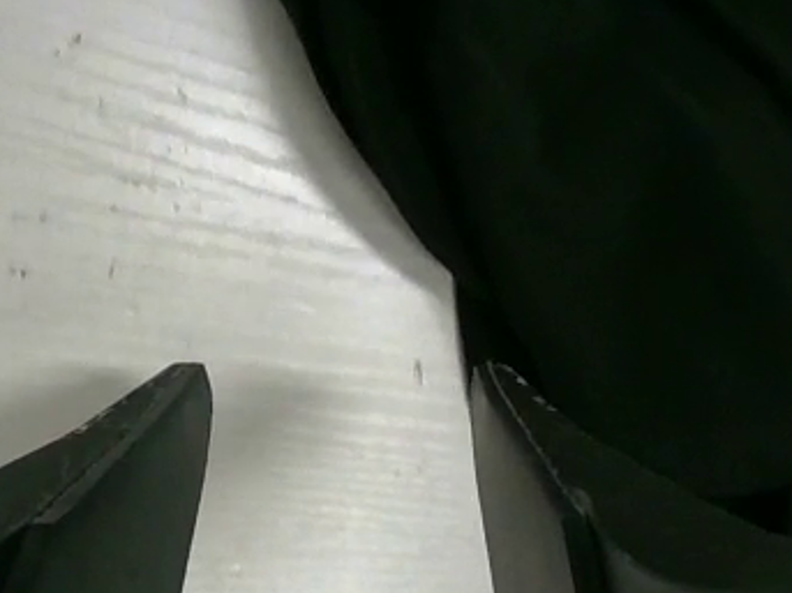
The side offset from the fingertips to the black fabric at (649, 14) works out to 7.0 cm to the right.
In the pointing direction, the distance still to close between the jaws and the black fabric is 9.5 cm.
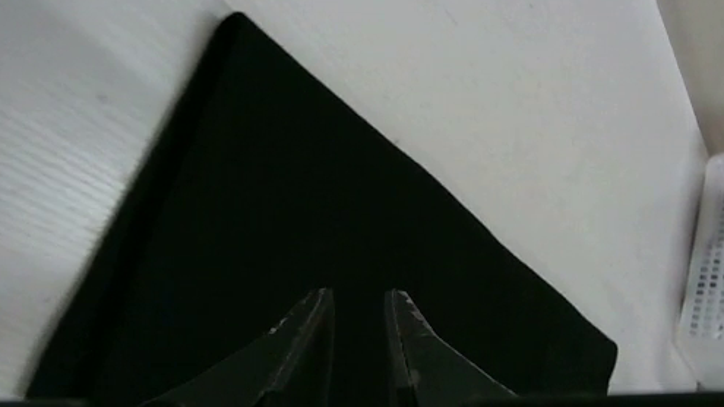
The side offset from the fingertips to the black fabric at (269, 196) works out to 3.7 cm to the left.
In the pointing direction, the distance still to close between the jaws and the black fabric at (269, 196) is 7.7 cm.
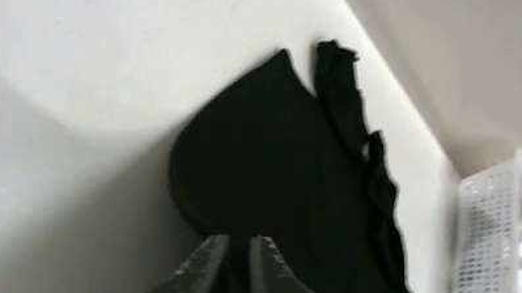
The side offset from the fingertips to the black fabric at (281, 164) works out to 3.2 cm to the right.
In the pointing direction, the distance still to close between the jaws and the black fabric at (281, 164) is 24.5 cm.
